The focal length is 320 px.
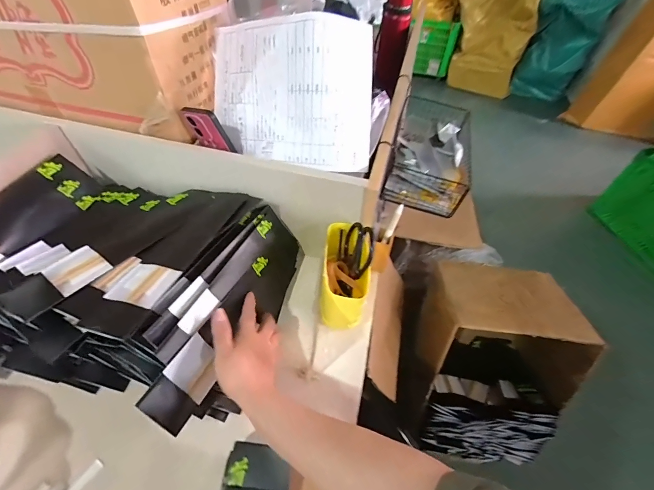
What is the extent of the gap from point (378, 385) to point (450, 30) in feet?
6.966

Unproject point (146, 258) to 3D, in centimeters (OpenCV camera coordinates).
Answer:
(-24.8, 1.9, 44.5)

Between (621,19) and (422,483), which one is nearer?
(422,483)

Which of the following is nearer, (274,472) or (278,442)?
(278,442)

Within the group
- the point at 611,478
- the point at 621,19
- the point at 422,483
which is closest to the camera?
the point at 422,483

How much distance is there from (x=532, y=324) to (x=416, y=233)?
0.419 metres

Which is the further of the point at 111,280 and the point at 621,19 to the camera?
the point at 621,19

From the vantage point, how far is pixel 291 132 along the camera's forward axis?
0.504m

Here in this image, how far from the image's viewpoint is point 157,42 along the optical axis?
1.469 ft

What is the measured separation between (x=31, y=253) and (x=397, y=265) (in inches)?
31.50

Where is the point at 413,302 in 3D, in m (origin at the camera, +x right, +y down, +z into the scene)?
(0.266, 0.175, 0.990)

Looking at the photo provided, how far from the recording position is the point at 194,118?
501 mm

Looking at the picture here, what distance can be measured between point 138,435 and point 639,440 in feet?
5.310

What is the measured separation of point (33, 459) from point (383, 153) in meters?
0.647

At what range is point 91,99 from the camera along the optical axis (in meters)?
0.521

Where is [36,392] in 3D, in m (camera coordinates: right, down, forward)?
(-0.421, 0.214, 0.468)

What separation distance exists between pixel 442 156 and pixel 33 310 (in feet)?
2.336

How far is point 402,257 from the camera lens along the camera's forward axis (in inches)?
36.99

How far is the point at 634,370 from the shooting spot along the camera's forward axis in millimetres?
1098

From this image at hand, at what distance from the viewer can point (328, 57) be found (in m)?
0.454

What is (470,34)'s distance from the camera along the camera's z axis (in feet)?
6.374

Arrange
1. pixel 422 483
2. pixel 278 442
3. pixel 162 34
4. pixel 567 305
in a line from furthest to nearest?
pixel 567 305, pixel 162 34, pixel 278 442, pixel 422 483

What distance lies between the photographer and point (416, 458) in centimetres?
32.8
